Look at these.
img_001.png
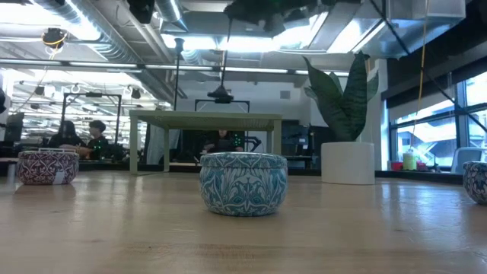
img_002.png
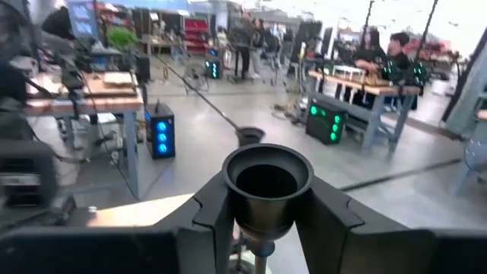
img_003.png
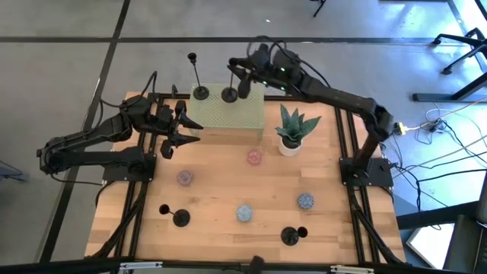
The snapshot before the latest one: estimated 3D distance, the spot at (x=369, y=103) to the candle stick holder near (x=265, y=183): 3.25 m
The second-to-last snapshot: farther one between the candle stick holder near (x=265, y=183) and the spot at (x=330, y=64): the spot at (x=330, y=64)
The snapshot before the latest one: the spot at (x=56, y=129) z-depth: 2.84 m
